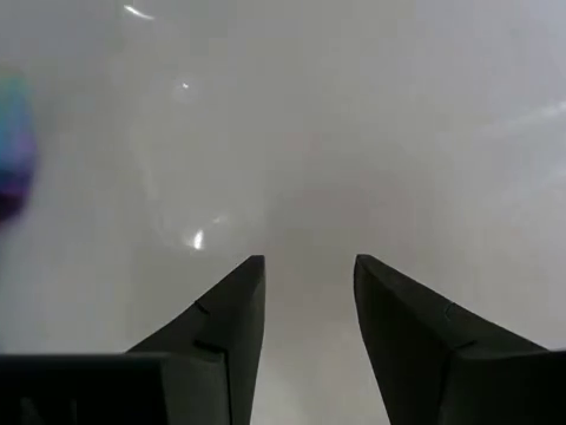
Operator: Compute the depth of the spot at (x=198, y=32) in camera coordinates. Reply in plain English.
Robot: Approximately 0.174 metres.
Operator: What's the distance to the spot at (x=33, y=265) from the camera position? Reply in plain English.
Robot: Roughly 0.166 metres.
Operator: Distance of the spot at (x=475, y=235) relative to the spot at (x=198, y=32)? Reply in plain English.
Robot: The distance is about 0.155 metres.
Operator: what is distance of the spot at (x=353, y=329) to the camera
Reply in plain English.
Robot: Estimated at 0.168 metres.
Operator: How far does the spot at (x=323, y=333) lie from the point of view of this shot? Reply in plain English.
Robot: Its depth is about 0.168 metres.
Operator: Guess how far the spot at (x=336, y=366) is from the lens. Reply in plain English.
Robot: I'd say 0.167 metres.
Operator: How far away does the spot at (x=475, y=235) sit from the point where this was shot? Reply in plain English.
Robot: Around 0.172 metres.
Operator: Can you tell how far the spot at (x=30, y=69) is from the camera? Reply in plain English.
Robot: About 0.171 metres.
